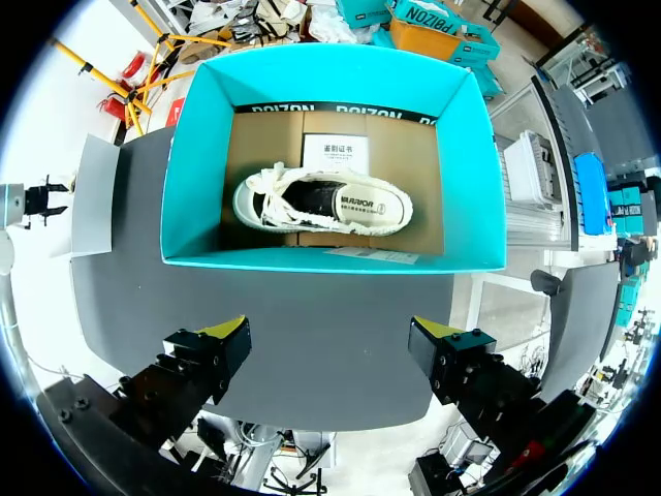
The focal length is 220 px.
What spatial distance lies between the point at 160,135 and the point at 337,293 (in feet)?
1.731

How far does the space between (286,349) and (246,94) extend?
0.449m

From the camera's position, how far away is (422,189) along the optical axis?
34.6 centimetres

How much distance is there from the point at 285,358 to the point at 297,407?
13.0 centimetres

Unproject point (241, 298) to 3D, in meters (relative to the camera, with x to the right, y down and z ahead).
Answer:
(-0.157, 0.091, 0.347)

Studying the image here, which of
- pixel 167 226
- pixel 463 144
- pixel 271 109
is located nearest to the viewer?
pixel 167 226

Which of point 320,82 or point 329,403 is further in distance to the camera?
point 329,403

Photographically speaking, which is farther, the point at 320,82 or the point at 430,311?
the point at 430,311

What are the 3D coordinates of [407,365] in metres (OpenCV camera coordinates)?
(0.144, 0.229, 0.354)

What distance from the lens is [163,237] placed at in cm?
19.1

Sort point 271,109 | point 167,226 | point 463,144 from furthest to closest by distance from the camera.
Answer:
point 271,109 > point 463,144 > point 167,226

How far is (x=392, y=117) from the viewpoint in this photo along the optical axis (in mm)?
336

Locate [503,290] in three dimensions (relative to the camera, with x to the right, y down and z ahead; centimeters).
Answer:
(59.7, 15.8, 57.3)

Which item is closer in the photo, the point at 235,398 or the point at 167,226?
the point at 167,226

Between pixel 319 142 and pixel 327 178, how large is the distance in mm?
118

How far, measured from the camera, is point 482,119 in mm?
206

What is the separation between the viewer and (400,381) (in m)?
0.355

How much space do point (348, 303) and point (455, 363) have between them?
29.0cm

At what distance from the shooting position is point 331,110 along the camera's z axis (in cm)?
33.2

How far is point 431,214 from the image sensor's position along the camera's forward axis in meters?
0.346

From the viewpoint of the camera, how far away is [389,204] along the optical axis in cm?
31.3

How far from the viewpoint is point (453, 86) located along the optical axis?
0.760 feet

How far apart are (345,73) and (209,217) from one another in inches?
11.77
